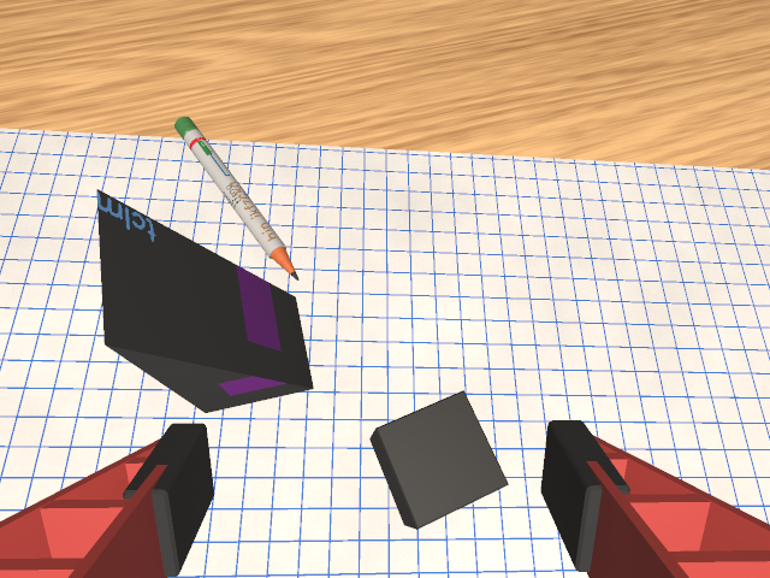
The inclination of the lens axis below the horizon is 67°.
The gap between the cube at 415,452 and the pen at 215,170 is 7.6 cm.
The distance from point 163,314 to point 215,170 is 12.3 cm.
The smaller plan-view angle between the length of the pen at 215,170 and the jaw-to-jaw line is 54°.
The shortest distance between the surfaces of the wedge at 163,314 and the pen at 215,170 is 0.7 cm.
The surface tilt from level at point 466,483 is 0°.
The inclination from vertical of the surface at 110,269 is 24°.
